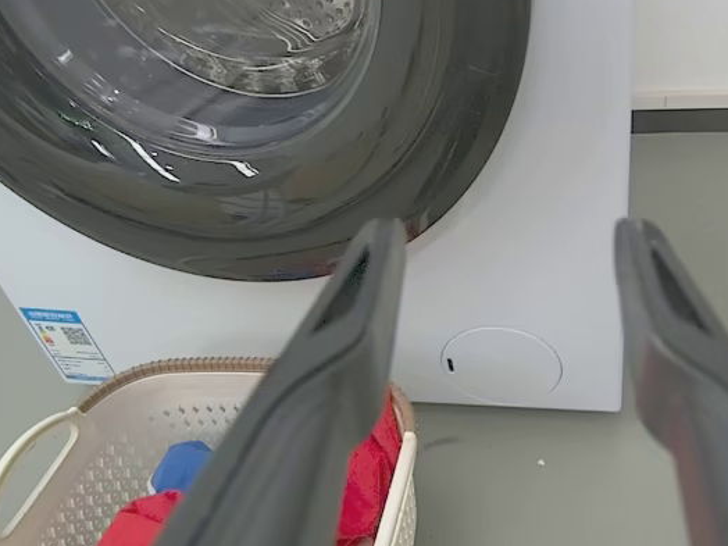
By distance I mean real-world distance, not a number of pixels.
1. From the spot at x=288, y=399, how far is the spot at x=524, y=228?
46.5cm
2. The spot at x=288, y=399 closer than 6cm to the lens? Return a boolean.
false
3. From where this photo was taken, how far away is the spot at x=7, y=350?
96.7cm
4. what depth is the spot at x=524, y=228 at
53.0cm
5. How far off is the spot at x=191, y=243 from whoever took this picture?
57.7cm
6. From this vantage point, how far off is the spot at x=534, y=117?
46.3cm
